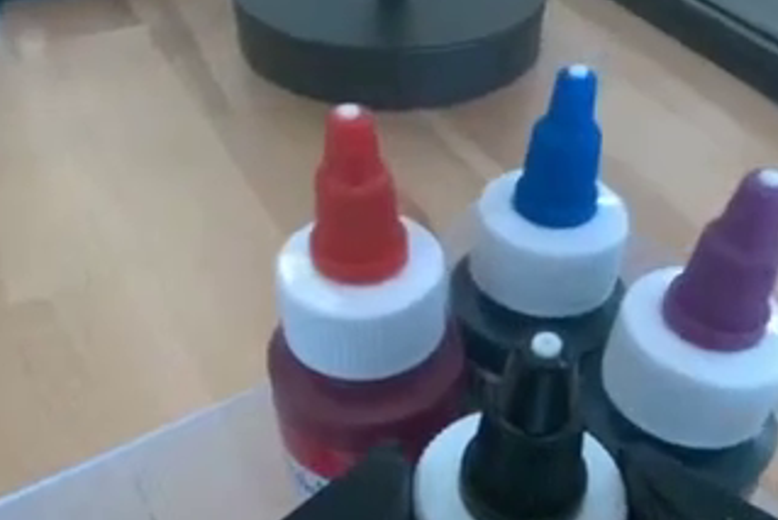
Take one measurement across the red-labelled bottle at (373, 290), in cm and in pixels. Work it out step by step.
True size ≈ 2.7 cm
Endpoints: (278, 308), (444, 278)
Size in the image = sqrt((444 - 278)^2 + (308 - 278)^2) = 169 px
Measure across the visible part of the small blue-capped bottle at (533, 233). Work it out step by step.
True size ≈ 2.7 cm
Endpoints: (473, 226), (625, 246)
Size in the image = sqrt((625 - 473)^2 + (246 - 226)^2) = 153 px
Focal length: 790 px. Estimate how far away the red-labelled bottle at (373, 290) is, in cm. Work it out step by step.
Distance = focal length * true size / size in the image = 790 * 2.7 / 169 = 12.6 cm
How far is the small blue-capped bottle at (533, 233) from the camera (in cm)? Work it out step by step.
Distance = focal length * true size / size in the image = 790 * 2.7 / 153 = 13.9 cm
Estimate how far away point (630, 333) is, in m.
0.12
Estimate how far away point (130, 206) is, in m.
0.30
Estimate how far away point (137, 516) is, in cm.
20.2
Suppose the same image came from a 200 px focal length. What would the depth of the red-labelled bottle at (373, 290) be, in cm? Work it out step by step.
Distance = focal length * true size / size in the image = 200 * 2.7 / 169 = 3.2 cm
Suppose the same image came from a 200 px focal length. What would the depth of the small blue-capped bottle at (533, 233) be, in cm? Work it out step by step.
Distance = focal length * true size / size in the image = 200 * 2.7 / 153 = 3.5 cm
